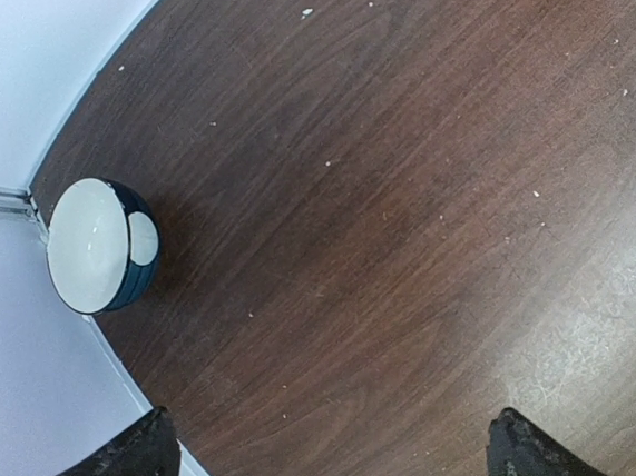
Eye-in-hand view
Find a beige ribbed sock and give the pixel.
not in frame
I want to know how far the crumb-speckled dark wooden table located at <409, 243> is from the camera. In centimeters, please. Just the number.
25.6
Find the distance between the spot at <377, 206> and the camera. In centimeters, please. Just the number.
26.3
